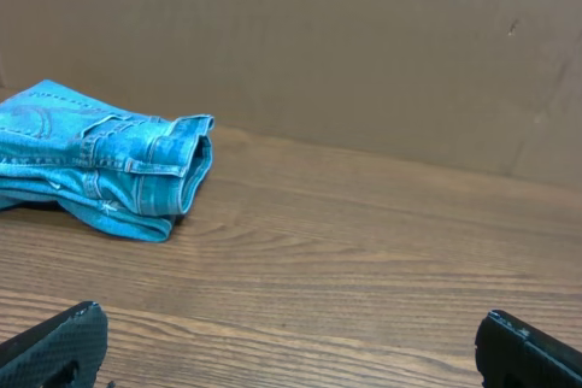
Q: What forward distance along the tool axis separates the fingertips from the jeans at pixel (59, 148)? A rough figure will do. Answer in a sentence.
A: The along-axis distance from the fingertips to the jeans at pixel (59, 148) works out to 10 in.
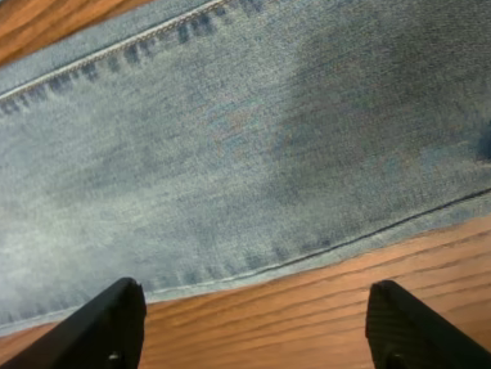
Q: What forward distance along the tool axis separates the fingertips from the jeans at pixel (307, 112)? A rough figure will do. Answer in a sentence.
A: The along-axis distance from the fingertips to the jeans at pixel (307, 112) works out to 4 in.
